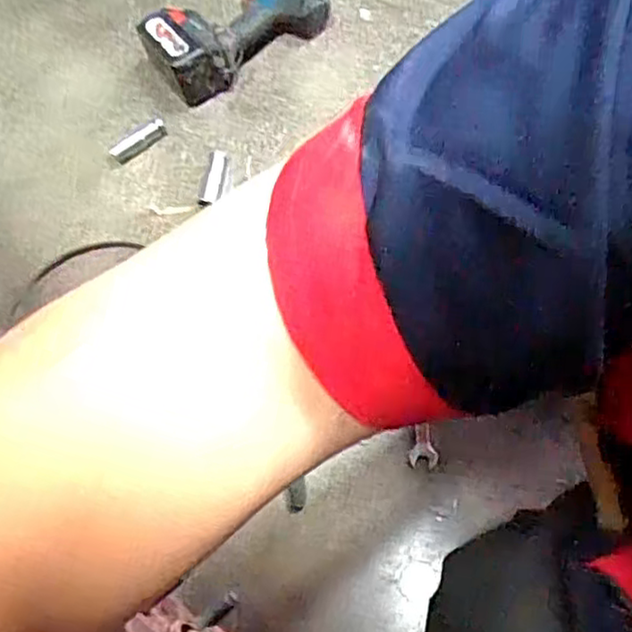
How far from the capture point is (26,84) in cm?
102.8

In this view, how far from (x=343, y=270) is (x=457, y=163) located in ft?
0.133

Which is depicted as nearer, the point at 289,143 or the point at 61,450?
the point at 61,450

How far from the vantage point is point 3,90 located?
1.031m

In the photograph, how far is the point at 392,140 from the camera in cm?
17.8

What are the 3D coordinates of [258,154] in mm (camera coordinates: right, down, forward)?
(-73, -217, 949)

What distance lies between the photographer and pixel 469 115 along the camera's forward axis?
173 mm

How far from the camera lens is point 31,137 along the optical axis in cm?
99.5

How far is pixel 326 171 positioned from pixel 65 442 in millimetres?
102

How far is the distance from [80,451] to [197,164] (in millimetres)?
795

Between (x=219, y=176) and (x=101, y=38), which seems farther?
(x=101, y=38)

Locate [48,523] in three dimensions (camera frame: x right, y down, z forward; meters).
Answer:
(-0.069, 0.055, 0.188)

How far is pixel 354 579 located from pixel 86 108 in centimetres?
72.4

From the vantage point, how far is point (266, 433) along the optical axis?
0.212 m

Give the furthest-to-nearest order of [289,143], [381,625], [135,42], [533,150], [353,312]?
[135,42] > [289,143] > [381,625] > [353,312] > [533,150]

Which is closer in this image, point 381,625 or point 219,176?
point 381,625

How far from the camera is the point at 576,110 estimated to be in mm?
155

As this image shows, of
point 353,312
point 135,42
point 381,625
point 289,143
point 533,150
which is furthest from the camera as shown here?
point 135,42

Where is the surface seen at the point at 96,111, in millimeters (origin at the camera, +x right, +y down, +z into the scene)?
(-299, -281, 998)

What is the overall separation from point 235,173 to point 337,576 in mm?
525

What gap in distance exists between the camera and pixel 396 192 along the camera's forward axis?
0.566ft

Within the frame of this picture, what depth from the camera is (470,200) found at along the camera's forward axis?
6.35 inches

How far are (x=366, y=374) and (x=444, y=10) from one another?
0.919 m
